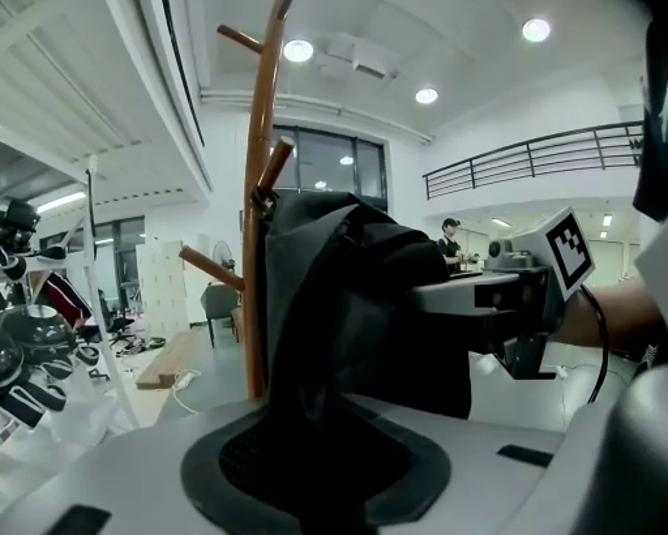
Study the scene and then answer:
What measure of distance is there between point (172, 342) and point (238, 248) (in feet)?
7.444

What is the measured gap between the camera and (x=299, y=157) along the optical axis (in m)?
4.774

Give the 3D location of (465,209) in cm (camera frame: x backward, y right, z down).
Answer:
(-473.3, 343.1, -156.8)

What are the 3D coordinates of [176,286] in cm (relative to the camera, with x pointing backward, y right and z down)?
(-307.4, -301.0, 29.7)

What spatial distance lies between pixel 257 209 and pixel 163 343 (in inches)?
160.28

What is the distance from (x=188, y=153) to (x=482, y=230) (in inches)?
301.31

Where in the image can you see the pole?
[255,239]

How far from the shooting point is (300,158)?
4.792 meters

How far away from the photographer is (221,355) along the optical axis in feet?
6.559

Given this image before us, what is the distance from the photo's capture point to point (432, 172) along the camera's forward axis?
5.435 m

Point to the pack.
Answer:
(347, 299)

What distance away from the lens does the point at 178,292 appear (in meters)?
3.082

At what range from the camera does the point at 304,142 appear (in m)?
4.798

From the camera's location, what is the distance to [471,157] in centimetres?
432.0

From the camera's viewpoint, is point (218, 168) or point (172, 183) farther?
point (218, 168)

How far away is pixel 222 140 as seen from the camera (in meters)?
3.661

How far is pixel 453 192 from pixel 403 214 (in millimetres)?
1508

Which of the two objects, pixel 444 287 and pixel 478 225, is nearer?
pixel 444 287
